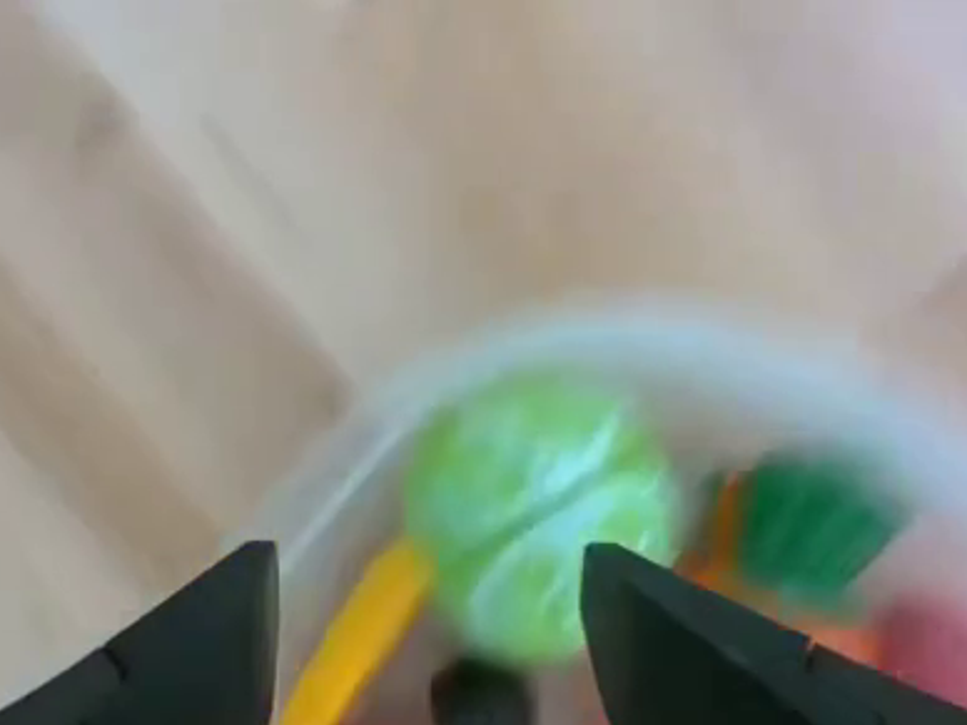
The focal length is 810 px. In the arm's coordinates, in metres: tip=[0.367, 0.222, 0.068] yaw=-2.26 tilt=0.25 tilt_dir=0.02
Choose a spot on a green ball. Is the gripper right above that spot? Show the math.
Green ball: pixel (542, 474)
Where the gripper would land: (470, 509)
Offset right in the image ≈ 0.013 m
Offset up in the image ≈ 0.007 m
Image right, in the arm's axes = (cos(yaw), sin(yaw)) = (cos(-2.26), sin(-2.26)) = (-0.636, -0.772)
Image up, in the arm's axes = (-sin(yaw), cos(yaw)) = (0.772, -0.636)
Move = offset right × image right + offset up × image up = 0.013 × (-0.636, -0.772) + 0.007 × (0.772, -0.636) = (-0.003, -0.014) m
Goal = tip + move = (0.367, 0.222) + (-0.003, -0.014) = (0.364, 0.208) m
Distance to move = √((-0.003)² + (-0.014)²) = 0.014 m
Lined up (within 0.02 m)? 0.014 < 0.02, so yes
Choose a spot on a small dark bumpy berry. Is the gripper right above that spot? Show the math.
Small dark bumpy berry: pixel (482, 698)
Where the gripper would land: (470, 509)
Offset right in the image ≈ 0.002 m
Offset up in the image ≈ -0.050 m
Image right, in the arm's axes = (cos(yaw), sin(yaw)) = (cos(-2.26), sin(-2.26)) = (-0.636, -0.772)
Image up, in the arm's axes = (-sin(yaw), cos(yaw)) = (0.772, -0.636)
Move = offset right × image right + offset up × image up = 0.002 × (-0.636, -0.772) + (-0.050) × (0.772, -0.636) = (-0.040, 0.030) m
Goal = tip + move = (0.367, 0.222) + (-0.040, 0.030) = (0.327, 0.252) m
Distance to move = √((-0.040)² + 0.030²) = 0.050 m
Lined up (within 0.02 m)? 0.050 ≥ 0.02, so no
